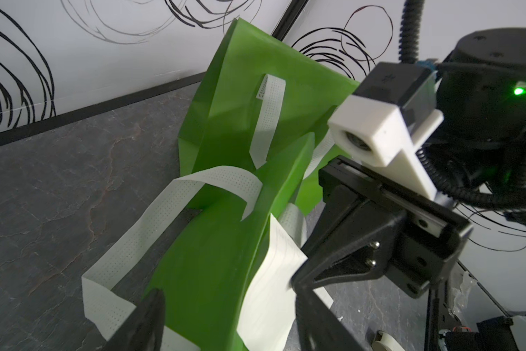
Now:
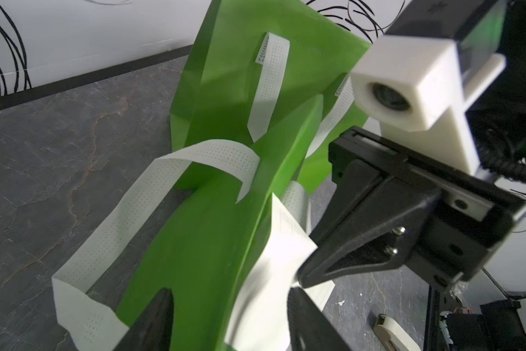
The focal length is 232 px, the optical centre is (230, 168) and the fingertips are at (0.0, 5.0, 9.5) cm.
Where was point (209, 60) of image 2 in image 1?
[216, 97]
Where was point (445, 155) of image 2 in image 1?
[408, 183]
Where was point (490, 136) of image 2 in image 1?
[451, 166]
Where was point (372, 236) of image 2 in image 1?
[352, 249]
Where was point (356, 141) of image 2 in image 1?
[341, 169]
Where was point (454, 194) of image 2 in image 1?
[417, 215]
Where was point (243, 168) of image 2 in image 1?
[248, 192]
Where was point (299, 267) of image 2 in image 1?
[292, 275]
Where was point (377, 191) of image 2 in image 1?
[356, 212]
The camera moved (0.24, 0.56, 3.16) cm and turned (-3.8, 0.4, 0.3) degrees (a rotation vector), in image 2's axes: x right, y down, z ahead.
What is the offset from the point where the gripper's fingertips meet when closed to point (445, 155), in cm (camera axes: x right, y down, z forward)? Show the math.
In image 1: (408, 183)
Lens distortion: small
Corrected for the turn = (408, 183) rotated by (3.8, -0.4, -0.3) degrees = (405, 167)
Shift in x = 405 - 445 = -40 px
Pixels from centre = 405 - 230 = 175 px
Depth = (focal length * move right - pixels from centre * move ahead) / shift = (232 * 0.24 - 175 * 3.16) / (-40) = (55.68 - 553) / (-40) = -497.32 / (-40) = 12.4 cm
Right of the camera = (x - centre x) * depth / focal length = (445 - 230) * 12.4 / 232 = 11.5 cm
Down from the camera = (y - centre y) * depth / focal length = (155 - 168) * 12.4 / 232 = -0.7 cm
Offset = (right, down, depth) - fingertips = (11.5, -0.7, 12.4) - (0.0, 5.0, 9.5) = (11.5, -5.7, 2.9) cm
Between the fingers? no
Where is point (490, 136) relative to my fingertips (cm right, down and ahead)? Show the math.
In image 1: (451, 166)
Lens distortion: small
Corrected for the turn = (451, 166) rotated by (3.8, -0.4, -0.3) degrees = (449, 149)
Shift in x = 449 - 490 = -41 px
Pixels from centre = 449 - 230 = 219 px
Depth = (focal length * move right - pixels from centre * move ahead) / shift = (232 * 0.24 - 219 * 3.16) / (-41) = (55.68 - 692.04) / (-41) = -636.36 / (-41) = 15.5 cm
Right of the camera: about 17.5 cm
Down from the camera: about -2.0 cm
Offset = (right, down, depth) - fingertips = (17.5, -2.0, 15.5) - (0.0, 5.0, 9.5) = (17.5, -7.0, 6.0) cm
Between the fingers? no
